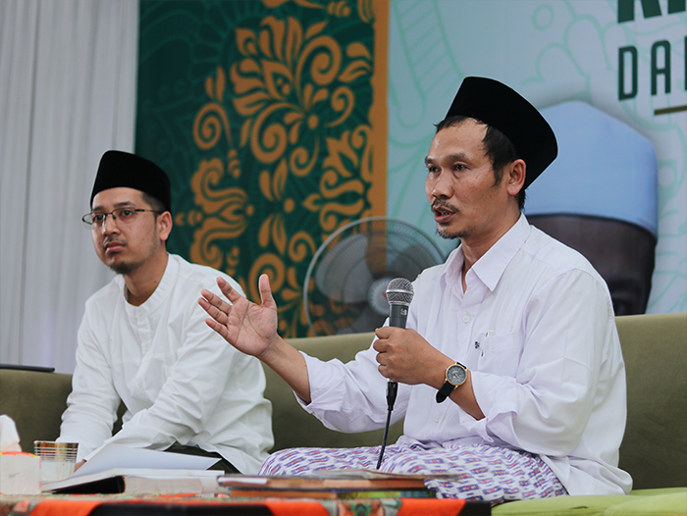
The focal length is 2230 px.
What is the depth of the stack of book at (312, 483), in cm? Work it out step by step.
Edge pixels: (217, 483), (424, 483)
True size ~ 31.8 cm
Apparent size = 424 - 217 = 207 px
Depth = focal length * true size / apparent size = 2230 * 31.8 / 207 = 342.6 cm
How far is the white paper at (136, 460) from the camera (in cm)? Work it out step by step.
Edge pixels: (79, 468), (219, 459)
True size ~ 23.5 cm
Apparent size = sqrt((219 - 79)**2 + (468 - 459)**2) = 140 px
Depth = focal length * true size / apparent size = 2230 * 23.5 / 140 = 374.3 cm
